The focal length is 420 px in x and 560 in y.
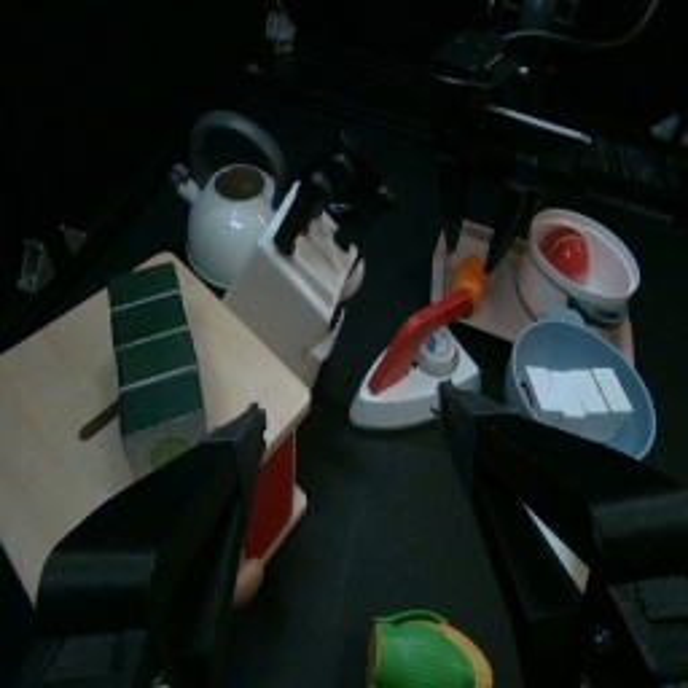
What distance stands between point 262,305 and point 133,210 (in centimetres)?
31.3

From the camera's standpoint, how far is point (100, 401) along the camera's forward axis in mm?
249

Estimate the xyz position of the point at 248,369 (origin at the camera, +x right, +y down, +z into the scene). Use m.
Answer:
(-0.062, 0.011, 0.270)

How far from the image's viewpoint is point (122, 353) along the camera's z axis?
8.80 inches

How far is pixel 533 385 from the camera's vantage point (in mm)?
399

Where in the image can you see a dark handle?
(272, 143)

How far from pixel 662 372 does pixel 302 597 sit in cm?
44.7

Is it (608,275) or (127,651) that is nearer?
(127,651)

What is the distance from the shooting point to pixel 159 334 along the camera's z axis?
0.232 meters

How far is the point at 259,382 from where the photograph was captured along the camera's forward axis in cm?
26.5

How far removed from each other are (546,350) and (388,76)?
579 millimetres

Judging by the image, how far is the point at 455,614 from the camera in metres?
0.323

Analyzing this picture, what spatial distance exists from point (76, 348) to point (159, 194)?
345 millimetres

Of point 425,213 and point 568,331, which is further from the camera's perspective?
point 425,213

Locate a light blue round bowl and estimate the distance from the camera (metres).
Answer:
(584, 399), 0.392 metres

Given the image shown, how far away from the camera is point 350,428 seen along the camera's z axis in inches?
15.87

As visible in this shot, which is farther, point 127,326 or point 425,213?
point 425,213

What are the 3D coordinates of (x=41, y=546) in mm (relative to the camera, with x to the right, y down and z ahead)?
(-147, 73, 202)

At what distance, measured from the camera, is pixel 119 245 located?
1.664 feet
